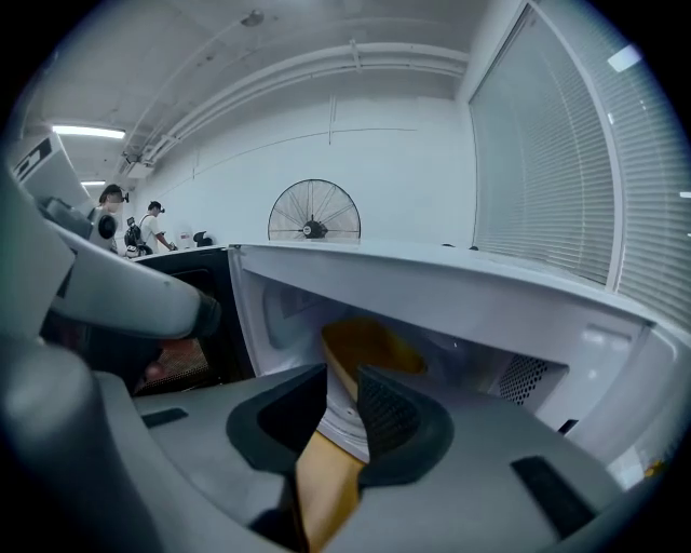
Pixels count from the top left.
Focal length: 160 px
Give the pixel coordinates of a standing fan.
Answer:
(x=314, y=227)
Note to self: check how much farther the point at (x=309, y=233) is from the camera than the point at (x=397, y=403).
Answer:
roughly 119.9 centimeters
Calculate the distance from the point at (x=336, y=406) to the point at (x=418, y=200).
Answer:
roughly 156.0 centimeters
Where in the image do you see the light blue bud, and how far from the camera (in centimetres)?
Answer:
I can't tell, because I don't see any light blue bud.
